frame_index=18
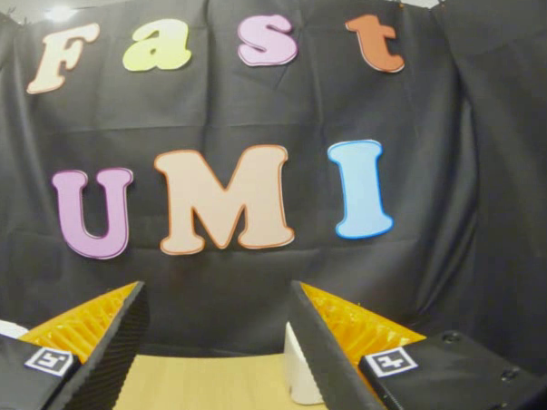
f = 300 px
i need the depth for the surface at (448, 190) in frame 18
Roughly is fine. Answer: 82 cm.
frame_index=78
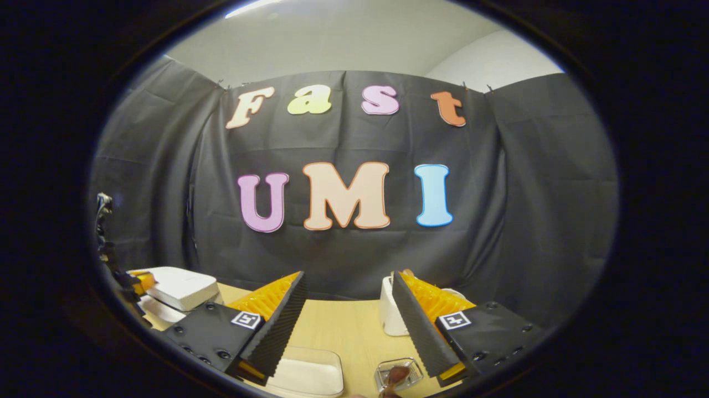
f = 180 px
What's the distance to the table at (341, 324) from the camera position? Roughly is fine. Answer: 48 cm.
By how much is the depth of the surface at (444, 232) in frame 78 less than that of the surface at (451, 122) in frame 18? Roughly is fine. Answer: 13 cm.
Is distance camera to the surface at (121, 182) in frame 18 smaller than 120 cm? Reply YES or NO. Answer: YES.
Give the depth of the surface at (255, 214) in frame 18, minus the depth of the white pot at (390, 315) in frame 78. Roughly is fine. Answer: 41 cm.
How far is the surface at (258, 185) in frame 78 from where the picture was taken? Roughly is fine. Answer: 73 cm.
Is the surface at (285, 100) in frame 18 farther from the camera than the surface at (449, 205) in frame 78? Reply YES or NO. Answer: YES.
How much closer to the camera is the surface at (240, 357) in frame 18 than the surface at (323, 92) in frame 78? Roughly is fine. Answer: 11 cm.
